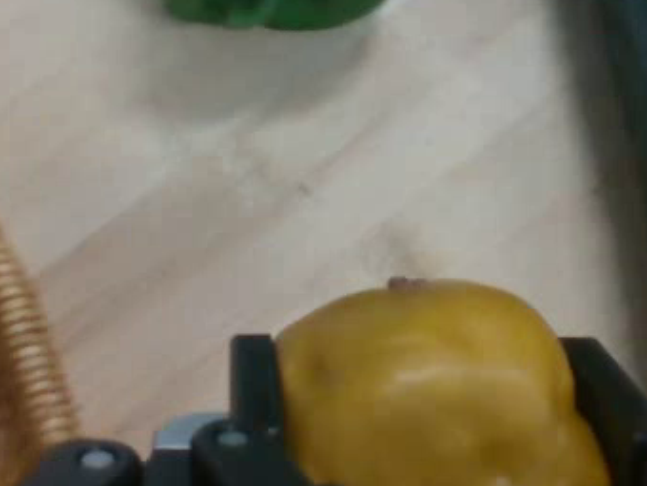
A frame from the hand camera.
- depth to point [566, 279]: 33.4 centimeters
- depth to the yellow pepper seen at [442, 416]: 14.9 centimeters
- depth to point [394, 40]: 34.4 centimeters
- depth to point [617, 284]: 33.4 centimeters
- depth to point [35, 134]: 33.6 centimeters
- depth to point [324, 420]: 15.2 centimeters
